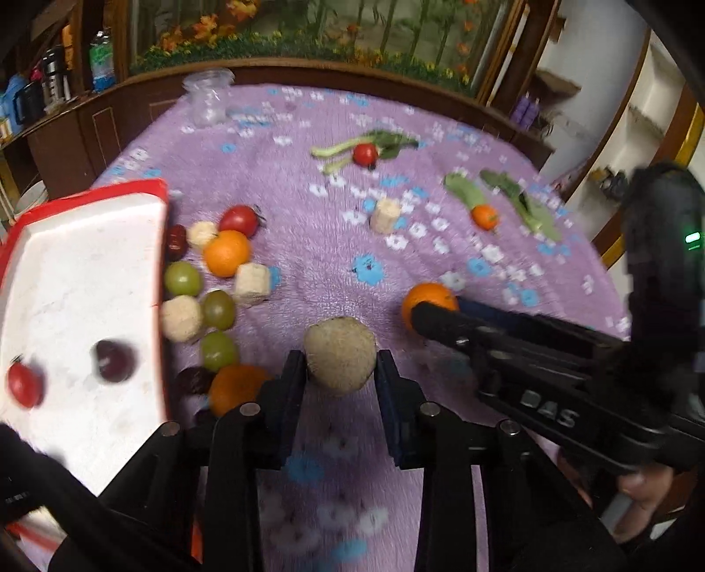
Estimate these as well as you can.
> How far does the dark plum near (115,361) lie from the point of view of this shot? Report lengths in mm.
I'd say 117 mm.
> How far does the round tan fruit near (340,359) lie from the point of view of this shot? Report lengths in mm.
I'd say 110 mm.
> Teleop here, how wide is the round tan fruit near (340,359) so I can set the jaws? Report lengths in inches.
Close to 1.2 in.
